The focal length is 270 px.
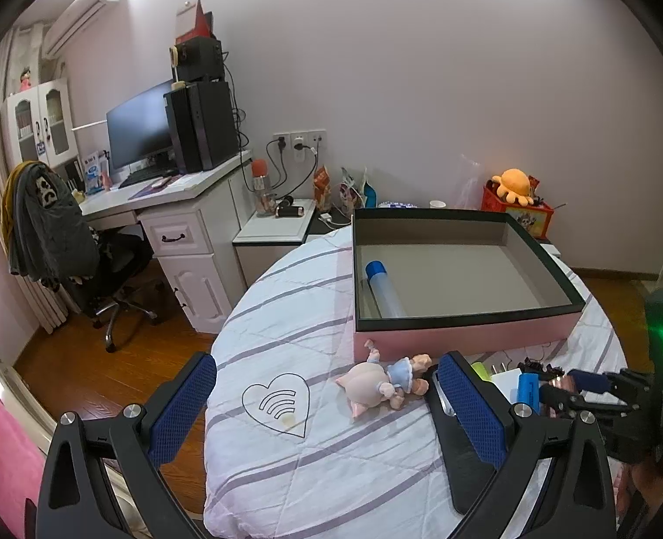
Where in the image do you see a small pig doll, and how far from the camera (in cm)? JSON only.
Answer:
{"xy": [384, 381], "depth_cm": 20.5}

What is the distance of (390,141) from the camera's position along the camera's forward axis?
110.4 cm

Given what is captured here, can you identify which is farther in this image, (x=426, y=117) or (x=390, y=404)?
(x=426, y=117)

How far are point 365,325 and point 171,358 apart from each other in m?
1.233

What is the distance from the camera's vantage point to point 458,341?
238 mm

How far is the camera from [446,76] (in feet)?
2.888

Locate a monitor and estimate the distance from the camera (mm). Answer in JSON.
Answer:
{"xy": [140, 132], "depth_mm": 981}

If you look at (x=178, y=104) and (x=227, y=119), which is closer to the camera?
(x=178, y=104)

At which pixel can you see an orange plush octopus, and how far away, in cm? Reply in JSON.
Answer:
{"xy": [511, 185], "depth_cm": 94.8}

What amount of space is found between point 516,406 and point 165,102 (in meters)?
1.198

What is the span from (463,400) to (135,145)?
159.1 centimetres

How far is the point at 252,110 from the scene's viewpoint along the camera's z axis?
107.8cm

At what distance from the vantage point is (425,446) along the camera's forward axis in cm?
17.8

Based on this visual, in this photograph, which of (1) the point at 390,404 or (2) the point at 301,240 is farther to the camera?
(2) the point at 301,240

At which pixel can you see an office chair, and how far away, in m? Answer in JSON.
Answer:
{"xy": [116, 278], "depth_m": 1.027}

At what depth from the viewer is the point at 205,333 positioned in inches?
47.49

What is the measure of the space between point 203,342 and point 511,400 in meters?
1.278

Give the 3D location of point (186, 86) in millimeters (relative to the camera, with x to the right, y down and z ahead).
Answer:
(-529, -684, 717)

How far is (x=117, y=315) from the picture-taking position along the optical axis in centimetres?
119.0

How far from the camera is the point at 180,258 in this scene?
928mm

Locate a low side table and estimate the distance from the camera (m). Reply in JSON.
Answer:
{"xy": [275, 224], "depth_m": 1.123}

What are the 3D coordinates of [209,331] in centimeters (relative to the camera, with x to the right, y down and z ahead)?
(-59.9, 30.2, 119.5)
